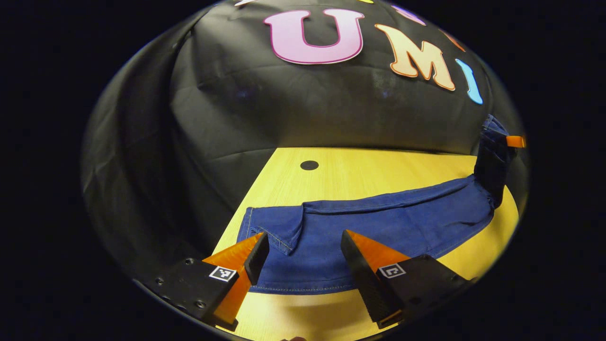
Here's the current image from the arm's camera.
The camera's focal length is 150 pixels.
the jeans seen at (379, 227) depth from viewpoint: 23 centimetres
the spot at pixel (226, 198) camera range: 63 centimetres
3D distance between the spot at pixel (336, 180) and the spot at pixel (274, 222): 19 centimetres
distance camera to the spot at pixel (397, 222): 23 centimetres
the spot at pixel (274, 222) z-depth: 26 centimetres
